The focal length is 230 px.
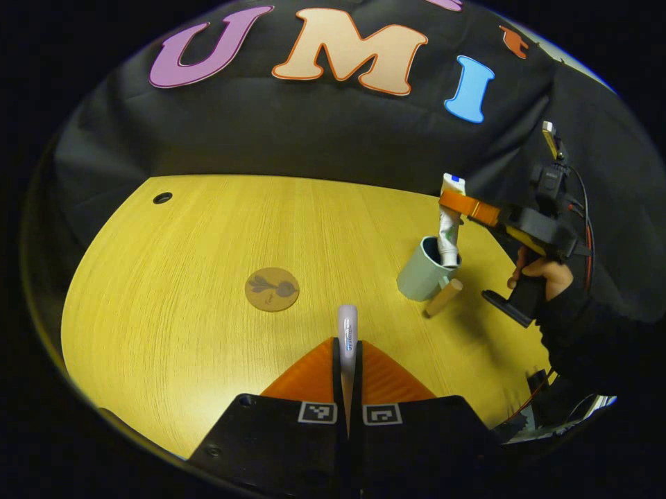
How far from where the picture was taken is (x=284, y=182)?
0.620m

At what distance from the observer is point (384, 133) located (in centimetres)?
56.1

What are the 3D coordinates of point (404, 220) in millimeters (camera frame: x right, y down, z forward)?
(195, -92, 577)

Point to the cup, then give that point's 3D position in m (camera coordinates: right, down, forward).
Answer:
(422, 278), at (0.142, 0.054, 0.331)

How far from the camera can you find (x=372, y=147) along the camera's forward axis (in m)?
0.605

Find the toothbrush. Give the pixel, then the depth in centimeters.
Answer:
[347,326], 13.8 centimeters

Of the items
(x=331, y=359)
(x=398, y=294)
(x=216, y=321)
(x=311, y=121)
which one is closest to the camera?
(x=331, y=359)

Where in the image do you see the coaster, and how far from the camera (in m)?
(272, 289), 0.328 m

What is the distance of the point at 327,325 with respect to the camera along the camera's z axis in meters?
0.300

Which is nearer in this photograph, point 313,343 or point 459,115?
point 313,343

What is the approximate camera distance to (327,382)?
0.090 metres

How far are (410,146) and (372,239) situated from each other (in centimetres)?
39.9

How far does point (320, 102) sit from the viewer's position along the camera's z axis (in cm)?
47.3

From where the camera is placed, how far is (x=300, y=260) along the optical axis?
0.388m

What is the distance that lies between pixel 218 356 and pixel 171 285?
0.157 m

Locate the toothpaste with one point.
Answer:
(448,229)

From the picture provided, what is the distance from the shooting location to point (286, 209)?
50.9 cm

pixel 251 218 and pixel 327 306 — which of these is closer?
pixel 327 306

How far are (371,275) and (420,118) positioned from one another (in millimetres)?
548

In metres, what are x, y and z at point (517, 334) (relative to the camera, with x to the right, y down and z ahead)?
(0.400, 0.213, 0.327)

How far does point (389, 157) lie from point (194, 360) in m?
0.744
